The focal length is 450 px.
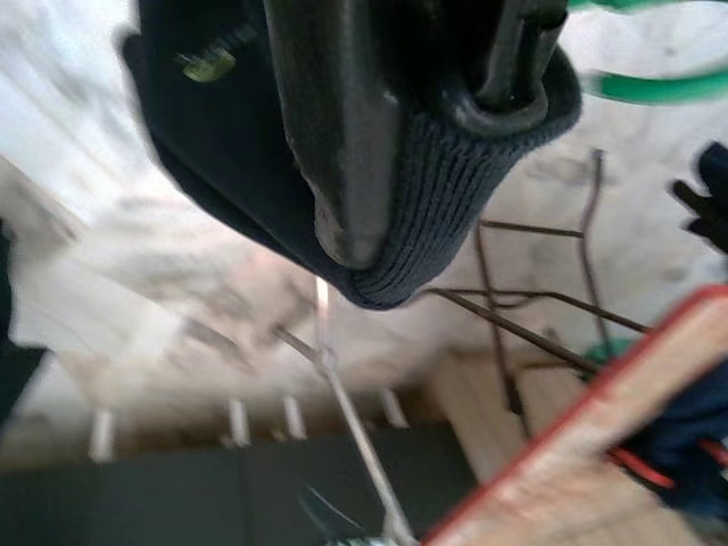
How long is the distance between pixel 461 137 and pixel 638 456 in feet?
2.691

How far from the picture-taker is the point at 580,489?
36.17 inches

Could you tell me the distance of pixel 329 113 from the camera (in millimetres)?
84

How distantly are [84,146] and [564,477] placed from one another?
1.067 meters

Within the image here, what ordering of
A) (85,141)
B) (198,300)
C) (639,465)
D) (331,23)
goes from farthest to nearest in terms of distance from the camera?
(198,300) → (85,141) → (639,465) → (331,23)

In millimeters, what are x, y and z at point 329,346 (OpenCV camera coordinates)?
(-73, 143, 1010)

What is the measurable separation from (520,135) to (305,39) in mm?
40

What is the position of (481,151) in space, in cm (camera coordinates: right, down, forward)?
(2.1, -2.3, 8.1)

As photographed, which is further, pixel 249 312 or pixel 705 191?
pixel 249 312

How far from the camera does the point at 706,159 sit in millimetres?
757

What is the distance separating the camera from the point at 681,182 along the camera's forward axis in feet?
2.525

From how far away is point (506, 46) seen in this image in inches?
2.78

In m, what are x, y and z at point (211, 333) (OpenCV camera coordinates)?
(-0.429, 0.148, 1.297)

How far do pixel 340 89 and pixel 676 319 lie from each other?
0.560m

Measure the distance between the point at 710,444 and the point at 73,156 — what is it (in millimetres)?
1174

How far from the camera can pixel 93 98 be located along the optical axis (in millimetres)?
802

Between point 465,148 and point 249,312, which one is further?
point 249,312

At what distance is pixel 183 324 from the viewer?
1241 mm

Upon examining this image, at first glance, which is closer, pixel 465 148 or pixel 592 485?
pixel 465 148

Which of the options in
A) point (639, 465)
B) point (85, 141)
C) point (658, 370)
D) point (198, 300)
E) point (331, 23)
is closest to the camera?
point (331, 23)

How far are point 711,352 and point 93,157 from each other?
1.058 metres

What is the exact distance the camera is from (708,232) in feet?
2.291

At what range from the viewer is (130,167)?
903 mm
